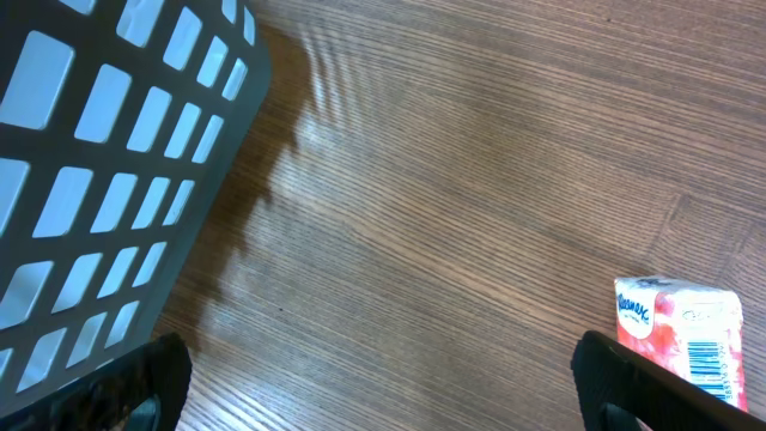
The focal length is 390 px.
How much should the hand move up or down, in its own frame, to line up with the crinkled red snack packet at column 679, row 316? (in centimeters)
down 3.7 centimeters
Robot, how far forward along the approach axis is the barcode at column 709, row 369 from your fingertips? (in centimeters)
4.5 centimeters
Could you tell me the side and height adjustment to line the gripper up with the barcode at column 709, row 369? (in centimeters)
right 13.5 centimeters and down 5.5 centimeters
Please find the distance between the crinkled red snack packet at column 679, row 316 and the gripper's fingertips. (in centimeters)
14.3 centimeters
